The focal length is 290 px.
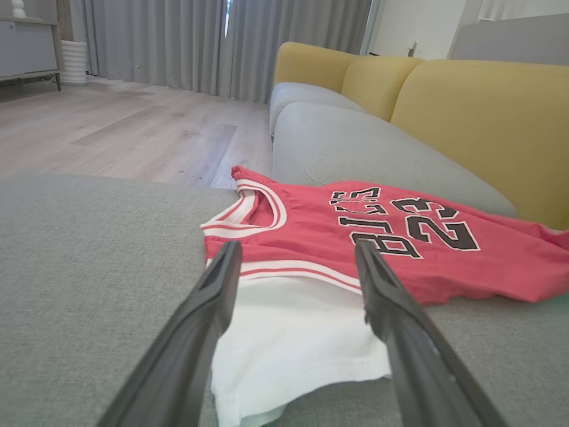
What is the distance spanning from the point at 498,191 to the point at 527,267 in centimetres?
62.9

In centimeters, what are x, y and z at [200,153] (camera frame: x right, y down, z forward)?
(-45.3, -32.5, 160.8)

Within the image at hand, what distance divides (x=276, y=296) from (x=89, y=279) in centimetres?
13.9

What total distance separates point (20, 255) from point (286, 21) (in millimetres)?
3551

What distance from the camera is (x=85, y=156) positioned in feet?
4.340

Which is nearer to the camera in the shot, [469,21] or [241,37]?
[469,21]

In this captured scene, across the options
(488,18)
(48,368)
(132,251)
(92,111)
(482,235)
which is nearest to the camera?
(48,368)

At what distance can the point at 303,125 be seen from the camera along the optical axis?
1005mm

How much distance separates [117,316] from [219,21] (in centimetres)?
359.9

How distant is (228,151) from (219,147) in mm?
73

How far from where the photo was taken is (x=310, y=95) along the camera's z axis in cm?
183.0

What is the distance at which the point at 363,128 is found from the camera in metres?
1.033

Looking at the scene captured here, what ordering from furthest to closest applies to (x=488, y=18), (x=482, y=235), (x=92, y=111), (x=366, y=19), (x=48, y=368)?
(x=366, y=19) > (x=92, y=111) > (x=488, y=18) > (x=482, y=235) > (x=48, y=368)

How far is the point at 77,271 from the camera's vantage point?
0.220m

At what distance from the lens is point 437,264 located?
27.4cm

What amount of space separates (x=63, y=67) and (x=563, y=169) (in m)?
3.137

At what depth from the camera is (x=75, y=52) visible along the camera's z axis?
248.8 cm

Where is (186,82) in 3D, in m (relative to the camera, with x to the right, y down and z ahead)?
(-1.091, -1.459, 3.323)

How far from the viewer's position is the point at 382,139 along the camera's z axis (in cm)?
93.0

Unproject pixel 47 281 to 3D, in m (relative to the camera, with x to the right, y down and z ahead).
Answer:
(-0.170, 0.049, 0.208)

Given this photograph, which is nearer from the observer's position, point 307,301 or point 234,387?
point 234,387

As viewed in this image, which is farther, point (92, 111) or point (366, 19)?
point (366, 19)

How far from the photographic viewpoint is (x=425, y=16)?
6.286 feet
